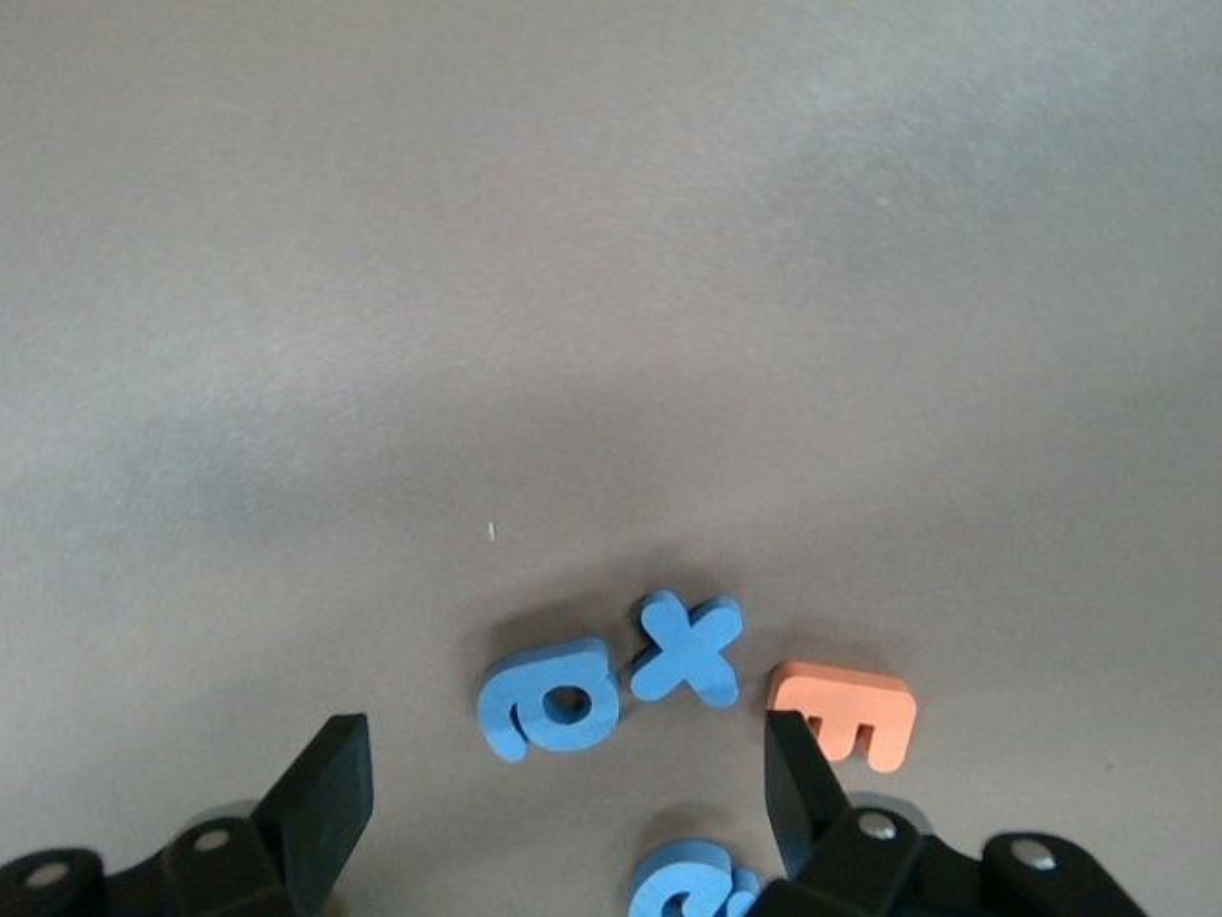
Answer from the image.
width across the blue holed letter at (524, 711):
3.3 centimetres
